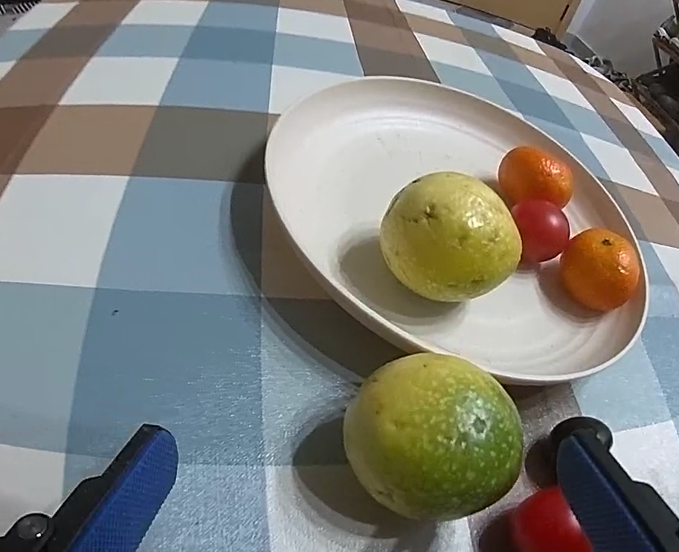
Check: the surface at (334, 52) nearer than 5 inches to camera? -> No.
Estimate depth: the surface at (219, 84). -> Close to 26.1 centimetres.
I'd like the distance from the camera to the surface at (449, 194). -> Close to 15.6 centimetres.
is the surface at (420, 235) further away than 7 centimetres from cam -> Yes.
